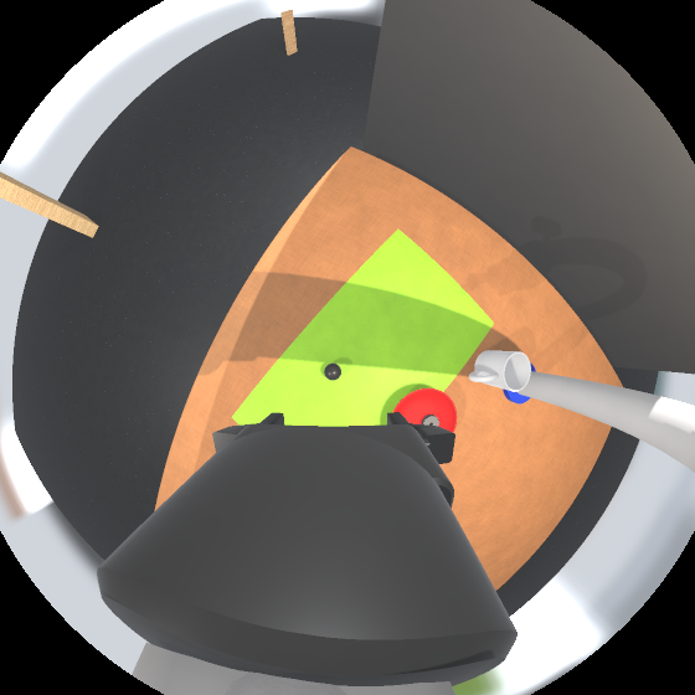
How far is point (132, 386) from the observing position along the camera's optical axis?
125.1 cm

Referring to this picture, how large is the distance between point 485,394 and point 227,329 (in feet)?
1.639

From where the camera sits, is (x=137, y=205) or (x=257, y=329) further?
(x=137, y=205)

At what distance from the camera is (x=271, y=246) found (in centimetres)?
39.9

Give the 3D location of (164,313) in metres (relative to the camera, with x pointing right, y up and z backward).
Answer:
(-1.180, 0.220, -1.258)

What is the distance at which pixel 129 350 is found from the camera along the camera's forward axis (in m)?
1.247

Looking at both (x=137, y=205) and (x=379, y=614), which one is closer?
(x=379, y=614)

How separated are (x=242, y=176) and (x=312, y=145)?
0.524 metres

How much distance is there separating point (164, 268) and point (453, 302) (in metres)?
1.704

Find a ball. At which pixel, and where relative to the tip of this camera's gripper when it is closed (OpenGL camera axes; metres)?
(333, 371), offset (-0.014, 0.010, -0.228)

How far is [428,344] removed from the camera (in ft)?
1.354

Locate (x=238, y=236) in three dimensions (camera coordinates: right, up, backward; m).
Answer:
(-0.656, 0.671, -1.272)

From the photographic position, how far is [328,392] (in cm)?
40.7

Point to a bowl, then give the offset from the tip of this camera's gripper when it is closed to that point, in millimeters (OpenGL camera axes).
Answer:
[428,406], offset (153, -57, -260)

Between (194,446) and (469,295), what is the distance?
616 millimetres

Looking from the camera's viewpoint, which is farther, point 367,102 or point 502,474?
point 367,102

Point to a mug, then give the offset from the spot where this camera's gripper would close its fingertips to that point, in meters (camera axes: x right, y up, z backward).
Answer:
[495, 366], offset (0.251, 0.016, -0.198)

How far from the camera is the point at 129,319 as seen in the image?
124.4 cm

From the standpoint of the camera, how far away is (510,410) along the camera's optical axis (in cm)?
42.3

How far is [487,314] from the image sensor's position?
0.417m
